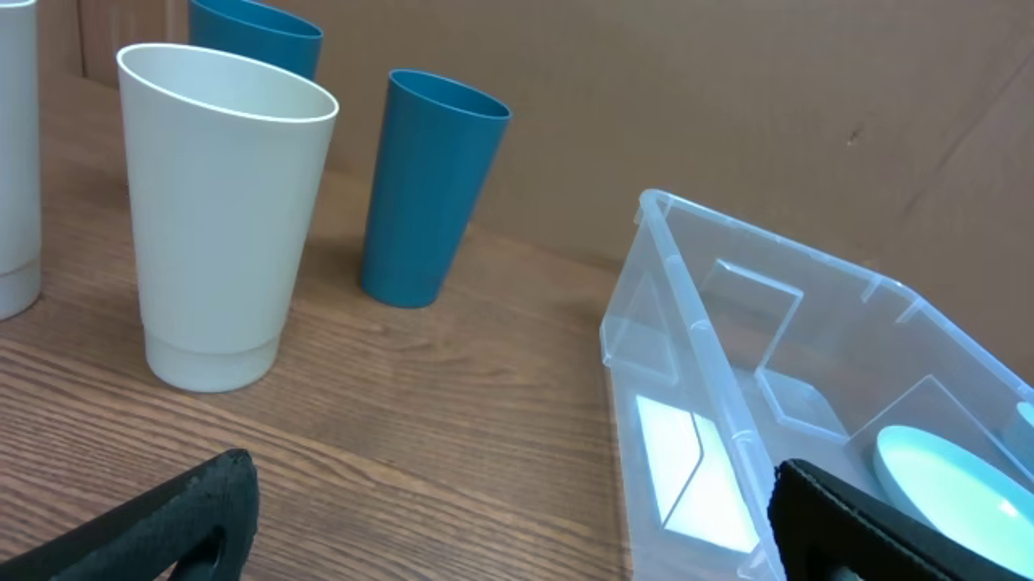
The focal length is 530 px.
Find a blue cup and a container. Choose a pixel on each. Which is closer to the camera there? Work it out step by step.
Blue cup: at (443, 128), depth ~ 34.0 cm
Container: at (781, 354), depth ~ 51.2 cm
Compare the depths: 34.0 < 51.2
Answer: blue cup
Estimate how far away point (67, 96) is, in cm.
53.6
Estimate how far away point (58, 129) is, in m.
0.475
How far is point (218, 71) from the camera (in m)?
0.265
